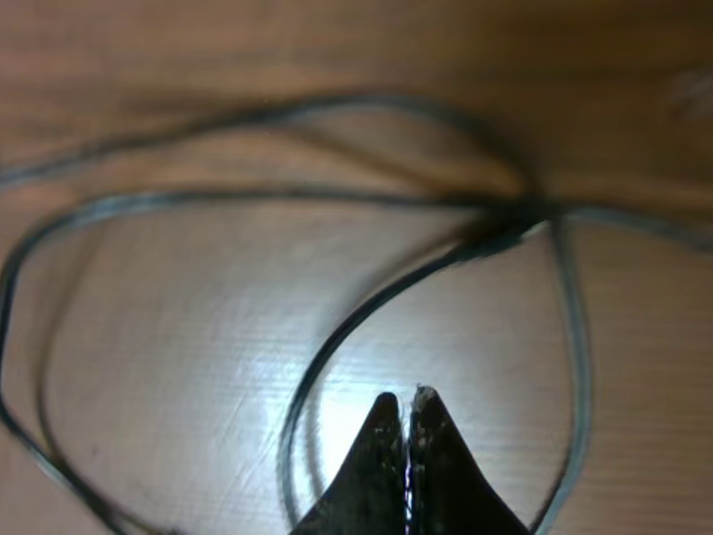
### Determine the additional camera distance of the spot at (514, 198) over the spot at (385, 479). In centimetres, please. A rough figure will do. Reply in plain English.
My estimate is 10 cm.

### How far does the spot at (334, 272) lie from the point of view of this shot? In centimetres, please. A rough figure will do. Reply in plain English.
About 18 cm.

### distance from camera to the spot at (422, 147)? In centimetres, please. A rough figure will do. Reply in plain English.
Depth: 17 cm.

### Kindly provide the distance between the spot at (334, 272) and the spot at (385, 479). In centimetres, please. A rough figure will do. Reply in plain English.
11 cm

### Find the distance between the spot at (568, 302) and the camera. In centimetres, please. A rough figure will do. Reply in plain English.
Its depth is about 17 cm.

### Estimate the distance from the camera to the spot at (635, 399). In centimetres, please. A rough figure will do. Reply in plain English.
The camera is 17 cm from the spot at (635, 399).

### How far back from the lens is the spot at (415, 23)? In centimetres, please. A rough figure will do. Reply in plain English.
That's 16 cm.

